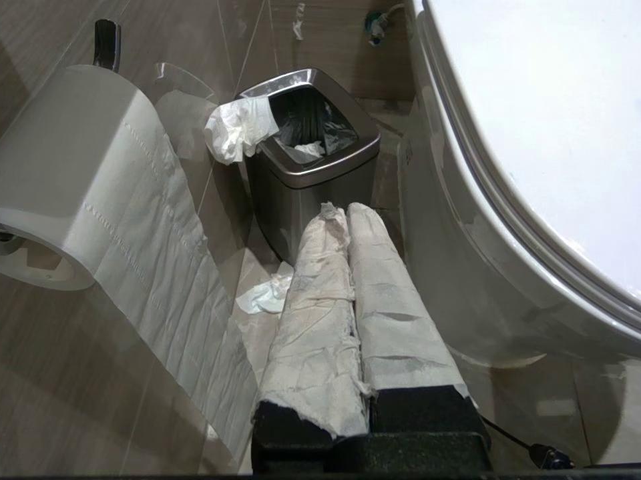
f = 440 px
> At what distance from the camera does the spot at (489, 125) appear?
0.442 metres
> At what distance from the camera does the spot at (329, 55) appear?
1.082 metres
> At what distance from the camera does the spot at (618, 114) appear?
0.447 metres
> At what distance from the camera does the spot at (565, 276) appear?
0.372 metres
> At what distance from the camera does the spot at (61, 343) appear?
0.321 metres
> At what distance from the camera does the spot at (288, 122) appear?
0.790 metres
